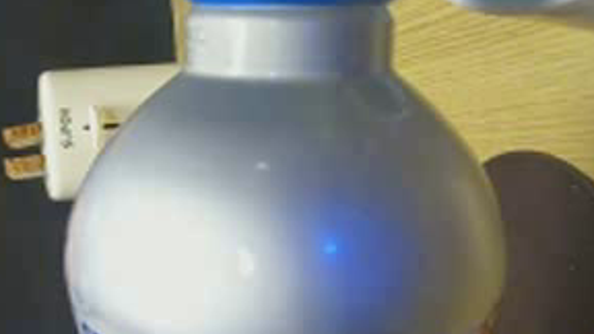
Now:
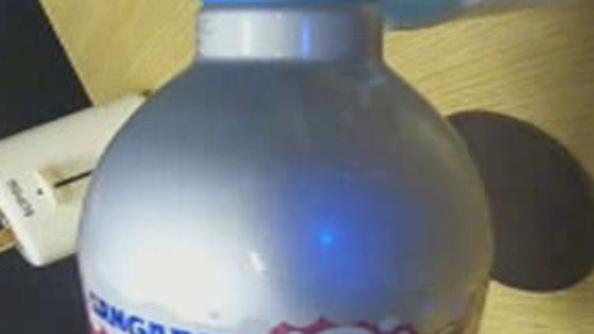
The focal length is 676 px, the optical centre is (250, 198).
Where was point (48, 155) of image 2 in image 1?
[107, 96]
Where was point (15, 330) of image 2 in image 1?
[10, 263]
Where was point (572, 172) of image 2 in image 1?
out of view
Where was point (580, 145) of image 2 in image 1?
out of view
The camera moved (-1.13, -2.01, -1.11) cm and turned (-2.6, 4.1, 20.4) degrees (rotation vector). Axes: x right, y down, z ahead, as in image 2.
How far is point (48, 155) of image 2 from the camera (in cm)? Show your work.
Match in image 1: (107, 96)
Lens distortion: too large to triangulate
Depth by eye ≈ 39.0 cm
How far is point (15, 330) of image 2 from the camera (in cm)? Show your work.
Match in image 1: (10, 263)
Lens distortion: too large to triangulate
Depth by eye ≈ 64.8 cm
